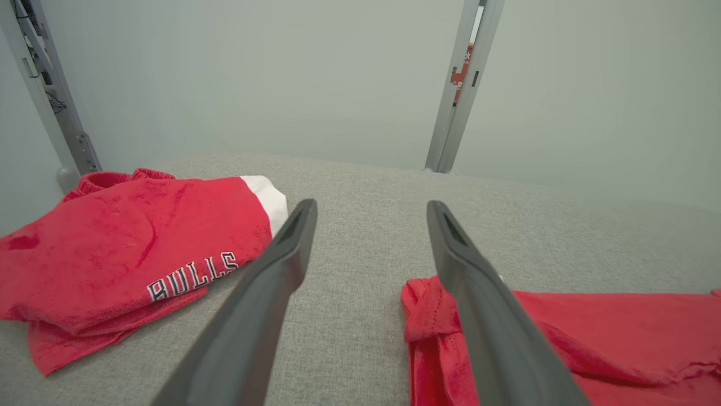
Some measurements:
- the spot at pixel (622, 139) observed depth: 0.69 m
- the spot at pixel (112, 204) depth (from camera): 0.24 m
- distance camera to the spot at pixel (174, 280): 0.19 m
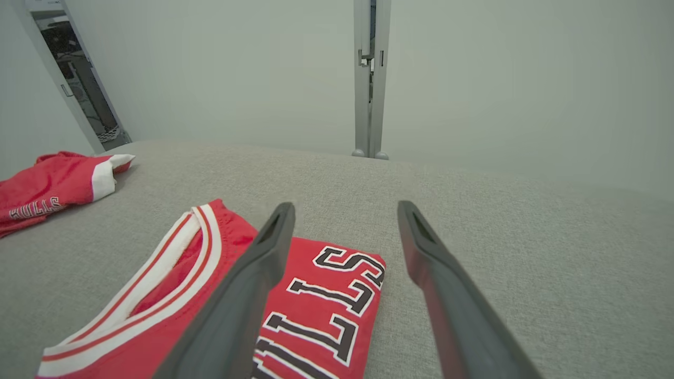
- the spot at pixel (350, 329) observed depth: 0.17 m
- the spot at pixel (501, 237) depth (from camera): 0.28 m
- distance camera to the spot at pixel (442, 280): 0.07 m
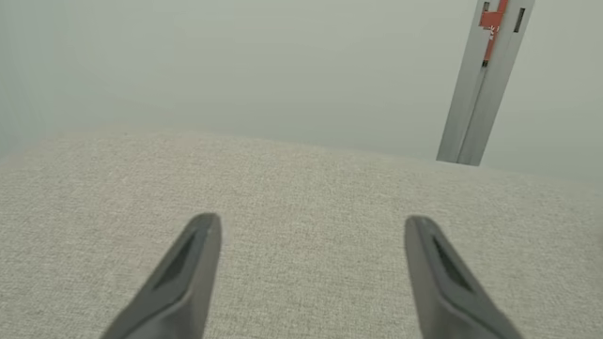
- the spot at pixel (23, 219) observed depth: 0.33 m
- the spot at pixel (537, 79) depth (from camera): 0.72 m
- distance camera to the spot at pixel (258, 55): 0.75 m
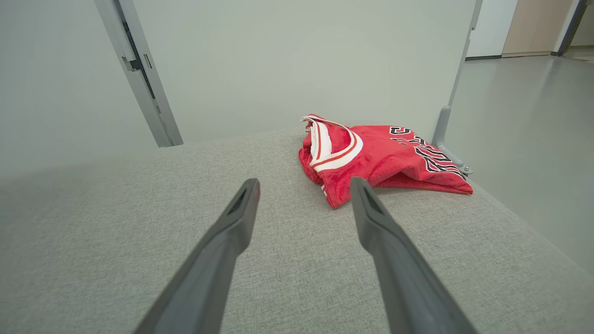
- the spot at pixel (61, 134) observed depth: 0.62 m
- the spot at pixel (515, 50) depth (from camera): 2.83 m
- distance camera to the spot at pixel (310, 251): 0.21 m
